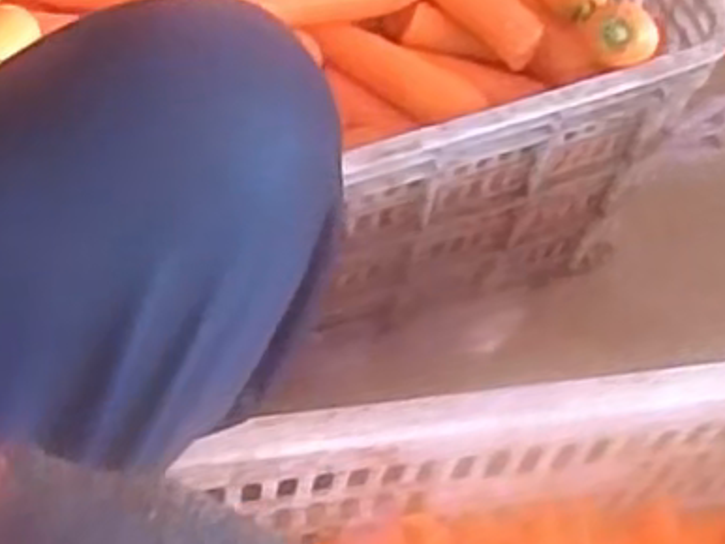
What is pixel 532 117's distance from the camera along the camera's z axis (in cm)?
73.0

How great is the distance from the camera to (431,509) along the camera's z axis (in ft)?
2.203

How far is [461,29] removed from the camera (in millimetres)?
810

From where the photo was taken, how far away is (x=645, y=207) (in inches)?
39.97

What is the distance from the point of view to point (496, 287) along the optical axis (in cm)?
95.1

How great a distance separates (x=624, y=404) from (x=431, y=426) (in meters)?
0.095

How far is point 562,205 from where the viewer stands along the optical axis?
35.03 inches

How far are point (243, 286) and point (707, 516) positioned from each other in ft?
1.376

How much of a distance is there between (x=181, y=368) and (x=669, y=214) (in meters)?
0.686

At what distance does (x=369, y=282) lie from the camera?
2.808ft

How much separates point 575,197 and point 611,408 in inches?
12.82

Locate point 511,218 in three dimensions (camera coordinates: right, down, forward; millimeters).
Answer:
(103, -38, 845)

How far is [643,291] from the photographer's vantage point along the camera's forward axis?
0.999 metres

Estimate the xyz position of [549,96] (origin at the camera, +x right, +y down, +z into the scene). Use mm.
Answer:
(112, -106, 729)

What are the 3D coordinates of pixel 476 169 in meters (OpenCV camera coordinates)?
(0.072, -0.065, 0.770)

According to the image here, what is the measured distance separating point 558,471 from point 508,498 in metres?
0.038

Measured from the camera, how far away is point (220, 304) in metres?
0.424
